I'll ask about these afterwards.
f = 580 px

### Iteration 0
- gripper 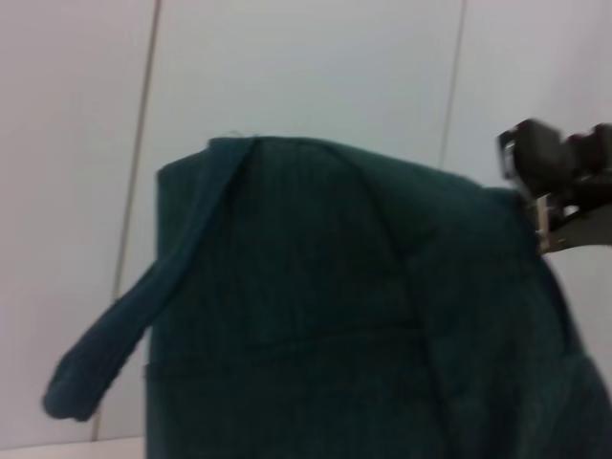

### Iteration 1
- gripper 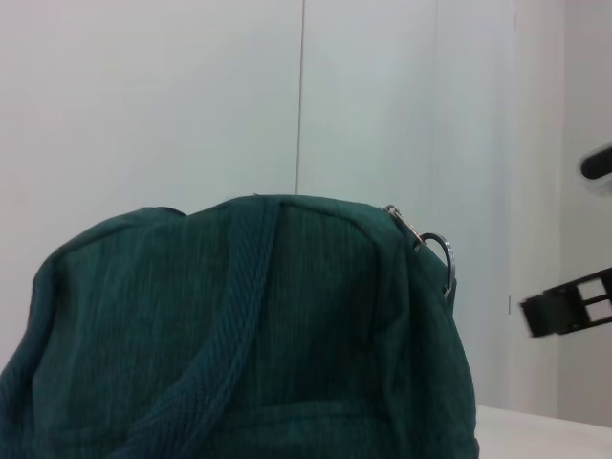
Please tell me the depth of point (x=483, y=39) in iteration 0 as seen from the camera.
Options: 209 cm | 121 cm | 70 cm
70 cm

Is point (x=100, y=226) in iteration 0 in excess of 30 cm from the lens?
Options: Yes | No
Yes

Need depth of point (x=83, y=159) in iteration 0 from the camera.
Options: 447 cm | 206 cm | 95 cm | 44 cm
44 cm

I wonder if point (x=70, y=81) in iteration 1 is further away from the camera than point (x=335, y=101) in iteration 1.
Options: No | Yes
No

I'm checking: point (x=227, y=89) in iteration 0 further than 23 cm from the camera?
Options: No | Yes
Yes

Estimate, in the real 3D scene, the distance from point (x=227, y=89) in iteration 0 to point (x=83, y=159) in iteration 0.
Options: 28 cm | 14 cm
14 cm

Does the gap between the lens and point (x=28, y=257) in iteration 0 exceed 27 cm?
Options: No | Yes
Yes

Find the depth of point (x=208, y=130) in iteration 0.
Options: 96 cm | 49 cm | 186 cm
49 cm

